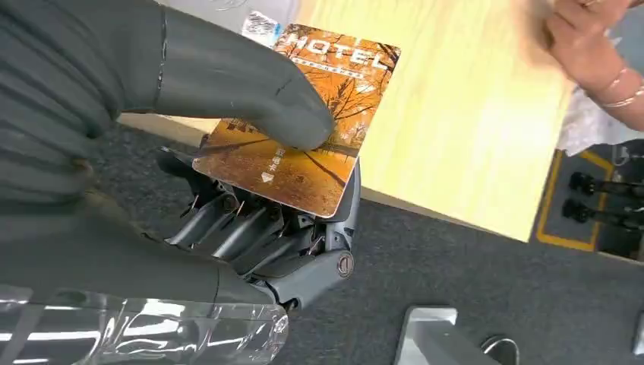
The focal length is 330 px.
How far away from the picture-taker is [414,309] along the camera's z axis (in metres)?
1.463

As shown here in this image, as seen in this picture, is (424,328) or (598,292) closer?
(424,328)

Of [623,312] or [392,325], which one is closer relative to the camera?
[392,325]

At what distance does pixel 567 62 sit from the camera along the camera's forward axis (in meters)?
0.436

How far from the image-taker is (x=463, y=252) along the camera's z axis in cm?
160.2

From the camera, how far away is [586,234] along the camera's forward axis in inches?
83.58

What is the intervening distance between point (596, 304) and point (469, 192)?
2663 millimetres

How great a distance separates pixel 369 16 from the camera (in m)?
0.307

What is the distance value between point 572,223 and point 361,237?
5.209 ft

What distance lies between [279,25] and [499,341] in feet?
6.730

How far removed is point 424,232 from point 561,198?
1.077 meters

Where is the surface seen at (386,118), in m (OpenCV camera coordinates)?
(0.065, -0.067, 0.331)

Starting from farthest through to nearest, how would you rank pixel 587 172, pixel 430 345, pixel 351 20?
pixel 587 172, pixel 430 345, pixel 351 20

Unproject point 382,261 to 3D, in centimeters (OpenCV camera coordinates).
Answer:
(25.0, 31.7, 136.7)

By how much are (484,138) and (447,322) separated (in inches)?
55.30

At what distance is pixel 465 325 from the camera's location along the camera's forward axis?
65.39 inches

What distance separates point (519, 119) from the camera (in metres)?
0.426

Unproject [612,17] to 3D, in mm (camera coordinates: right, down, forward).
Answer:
(332, -191, 373)

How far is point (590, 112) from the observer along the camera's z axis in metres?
0.768

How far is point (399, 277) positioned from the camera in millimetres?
1425

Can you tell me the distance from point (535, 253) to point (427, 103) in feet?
6.413

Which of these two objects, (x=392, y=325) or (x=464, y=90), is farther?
(x=392, y=325)

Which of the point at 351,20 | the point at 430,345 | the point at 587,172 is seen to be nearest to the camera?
the point at 351,20
